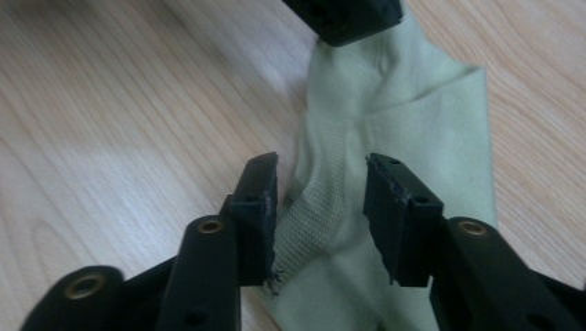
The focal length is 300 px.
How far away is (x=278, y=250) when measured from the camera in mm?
92

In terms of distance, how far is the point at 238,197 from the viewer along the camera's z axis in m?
0.07

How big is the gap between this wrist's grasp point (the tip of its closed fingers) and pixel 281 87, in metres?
0.04

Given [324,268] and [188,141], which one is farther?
[188,141]

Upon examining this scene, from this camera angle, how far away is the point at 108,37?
0.13 metres

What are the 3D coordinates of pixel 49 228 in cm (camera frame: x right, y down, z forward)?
(-8.8, 2.3, 10.8)

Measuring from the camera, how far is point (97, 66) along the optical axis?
127 millimetres

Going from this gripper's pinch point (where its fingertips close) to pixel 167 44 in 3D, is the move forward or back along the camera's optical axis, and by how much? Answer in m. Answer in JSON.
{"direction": "forward", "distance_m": 0.019}

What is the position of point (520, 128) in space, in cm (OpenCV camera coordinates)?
(9.8, -1.6, 12.8)

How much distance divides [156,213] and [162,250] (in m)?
0.01

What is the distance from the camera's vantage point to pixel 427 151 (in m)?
0.10

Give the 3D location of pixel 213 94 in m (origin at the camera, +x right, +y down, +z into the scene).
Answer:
(-0.033, -0.030, 0.126)

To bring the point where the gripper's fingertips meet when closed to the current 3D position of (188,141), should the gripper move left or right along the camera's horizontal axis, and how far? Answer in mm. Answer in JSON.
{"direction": "left", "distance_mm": 50}

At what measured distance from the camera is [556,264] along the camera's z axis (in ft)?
0.37

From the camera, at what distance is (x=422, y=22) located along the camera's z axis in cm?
14.1

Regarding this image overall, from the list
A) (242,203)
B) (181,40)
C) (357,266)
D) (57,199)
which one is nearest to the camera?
(242,203)

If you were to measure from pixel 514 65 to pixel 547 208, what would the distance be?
66 millimetres

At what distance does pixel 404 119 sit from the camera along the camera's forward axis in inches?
3.96

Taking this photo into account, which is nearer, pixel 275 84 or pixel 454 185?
pixel 454 185

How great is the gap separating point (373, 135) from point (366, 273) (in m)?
0.04

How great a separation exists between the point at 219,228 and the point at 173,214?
5.3cm

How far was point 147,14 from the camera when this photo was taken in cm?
13.5

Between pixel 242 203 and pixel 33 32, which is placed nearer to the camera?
pixel 242 203

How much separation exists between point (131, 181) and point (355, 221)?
84 millimetres

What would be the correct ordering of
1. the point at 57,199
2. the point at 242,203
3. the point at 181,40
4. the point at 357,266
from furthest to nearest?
the point at 181,40, the point at 57,199, the point at 357,266, the point at 242,203

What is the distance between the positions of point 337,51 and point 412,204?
8.1 cm

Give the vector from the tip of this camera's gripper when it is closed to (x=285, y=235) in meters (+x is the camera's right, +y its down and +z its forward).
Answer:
(-0.011, 0.015, -0.020)
